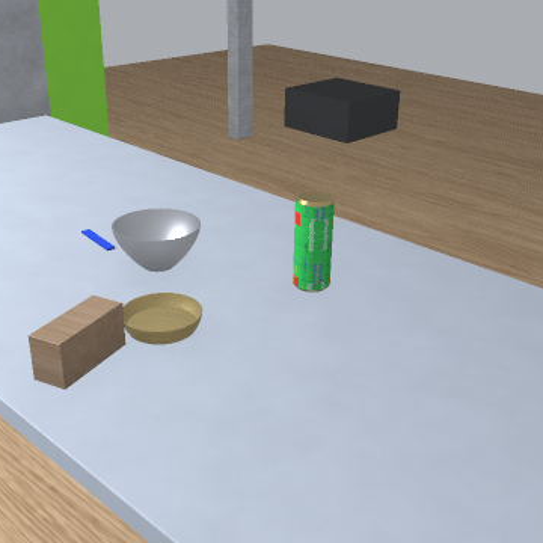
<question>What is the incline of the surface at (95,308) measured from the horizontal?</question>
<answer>1°</answer>
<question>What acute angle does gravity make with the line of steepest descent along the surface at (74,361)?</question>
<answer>0°</answer>
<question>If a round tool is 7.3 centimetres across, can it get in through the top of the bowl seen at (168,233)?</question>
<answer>yep</answer>
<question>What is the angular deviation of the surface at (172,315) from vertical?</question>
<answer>90°</answer>
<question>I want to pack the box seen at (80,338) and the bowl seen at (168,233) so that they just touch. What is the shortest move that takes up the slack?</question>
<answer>15.1 centimetres</answer>
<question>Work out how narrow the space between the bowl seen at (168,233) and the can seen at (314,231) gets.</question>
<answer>14.2 centimetres</answer>
